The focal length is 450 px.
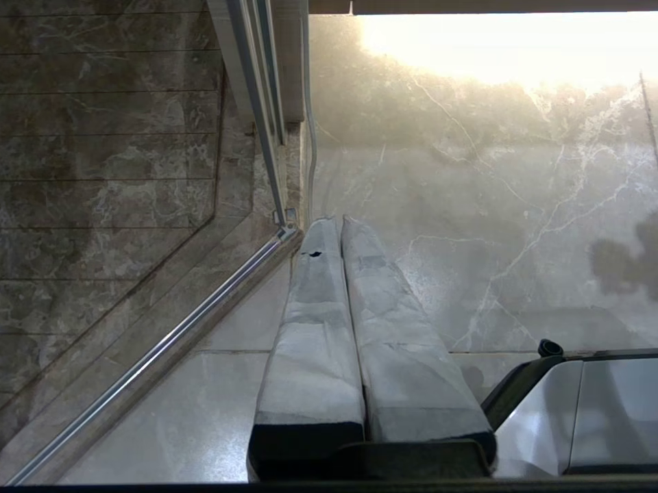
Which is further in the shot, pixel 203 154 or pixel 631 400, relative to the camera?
pixel 203 154

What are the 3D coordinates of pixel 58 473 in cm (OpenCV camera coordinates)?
(-34.7, 29.1, 54.4)

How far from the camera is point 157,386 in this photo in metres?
0.597

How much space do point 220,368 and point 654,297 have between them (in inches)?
24.81

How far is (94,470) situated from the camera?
56.3cm

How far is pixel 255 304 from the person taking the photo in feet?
2.095

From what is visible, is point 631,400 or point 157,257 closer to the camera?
point 631,400

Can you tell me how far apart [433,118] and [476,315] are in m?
0.321

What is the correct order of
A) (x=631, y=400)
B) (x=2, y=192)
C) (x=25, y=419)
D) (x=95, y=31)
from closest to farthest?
(x=631, y=400), (x=25, y=419), (x=2, y=192), (x=95, y=31)

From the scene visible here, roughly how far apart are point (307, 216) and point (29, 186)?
0.426 meters

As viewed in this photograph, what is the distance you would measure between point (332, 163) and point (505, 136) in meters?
0.280

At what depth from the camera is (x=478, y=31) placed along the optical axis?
78.6 cm

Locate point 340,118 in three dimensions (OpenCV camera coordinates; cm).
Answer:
(1.6, -20.7, 73.0)

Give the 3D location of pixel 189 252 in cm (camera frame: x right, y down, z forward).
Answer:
(-20.4, 0.9, 63.4)

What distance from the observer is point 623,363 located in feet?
1.348

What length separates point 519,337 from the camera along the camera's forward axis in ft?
2.137

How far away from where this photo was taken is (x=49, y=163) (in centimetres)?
66.2

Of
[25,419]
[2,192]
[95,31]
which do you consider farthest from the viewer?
[95,31]

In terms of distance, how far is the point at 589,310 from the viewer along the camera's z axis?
667 mm

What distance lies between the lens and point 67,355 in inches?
23.02

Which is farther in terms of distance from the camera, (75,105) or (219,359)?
(75,105)

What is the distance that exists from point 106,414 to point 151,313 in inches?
5.53

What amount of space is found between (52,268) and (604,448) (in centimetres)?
68.5
